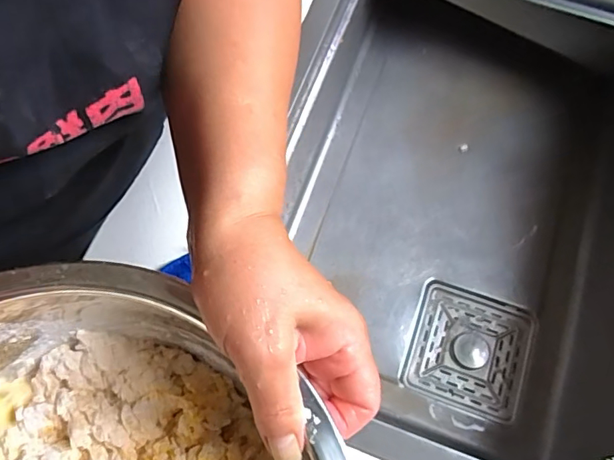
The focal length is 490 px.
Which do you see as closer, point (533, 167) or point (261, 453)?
point (261, 453)

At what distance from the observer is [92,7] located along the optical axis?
20.6cm

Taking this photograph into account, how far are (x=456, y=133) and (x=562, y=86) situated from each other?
160mm

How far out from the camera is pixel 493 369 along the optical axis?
551 mm

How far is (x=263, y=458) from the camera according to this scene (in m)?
0.28

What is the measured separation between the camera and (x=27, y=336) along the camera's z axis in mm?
272

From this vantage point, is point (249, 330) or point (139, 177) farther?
point (139, 177)

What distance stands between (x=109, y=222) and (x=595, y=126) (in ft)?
2.00

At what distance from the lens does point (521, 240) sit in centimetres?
63.0

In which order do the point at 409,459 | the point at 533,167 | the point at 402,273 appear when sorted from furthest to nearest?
the point at 533,167
the point at 402,273
the point at 409,459

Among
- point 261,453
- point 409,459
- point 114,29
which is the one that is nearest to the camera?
point 114,29

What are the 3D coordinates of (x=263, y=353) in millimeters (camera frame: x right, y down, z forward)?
(-18, 50, 197)

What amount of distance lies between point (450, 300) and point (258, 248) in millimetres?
420

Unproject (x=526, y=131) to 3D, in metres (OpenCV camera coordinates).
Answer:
(0.299, -0.135, 0.674)

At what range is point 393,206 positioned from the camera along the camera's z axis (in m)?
0.60

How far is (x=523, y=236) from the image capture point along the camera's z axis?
62.8cm

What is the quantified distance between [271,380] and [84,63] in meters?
0.16

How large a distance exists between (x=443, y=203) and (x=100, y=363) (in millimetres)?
457

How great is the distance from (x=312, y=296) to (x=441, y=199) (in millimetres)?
444

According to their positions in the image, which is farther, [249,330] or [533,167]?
[533,167]

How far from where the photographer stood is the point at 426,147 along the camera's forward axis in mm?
641

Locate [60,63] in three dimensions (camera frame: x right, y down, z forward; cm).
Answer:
(-10.8, -7.3, 20.9)

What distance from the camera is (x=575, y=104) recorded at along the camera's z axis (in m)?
0.66
